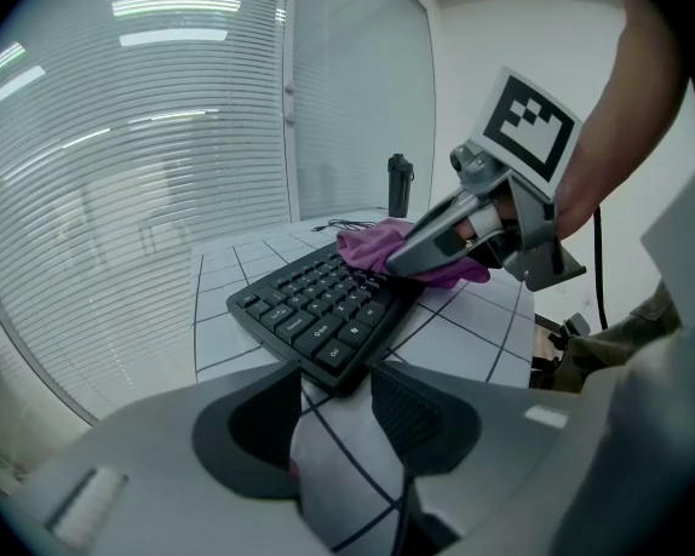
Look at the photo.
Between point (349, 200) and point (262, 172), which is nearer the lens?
Going with point (262, 172).
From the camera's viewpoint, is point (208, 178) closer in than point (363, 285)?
No.
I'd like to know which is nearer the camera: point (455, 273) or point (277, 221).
Looks like point (455, 273).
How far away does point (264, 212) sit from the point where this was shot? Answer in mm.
Its depth is about 524 millimeters.
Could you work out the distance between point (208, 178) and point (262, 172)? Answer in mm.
About 156 millimeters apart.
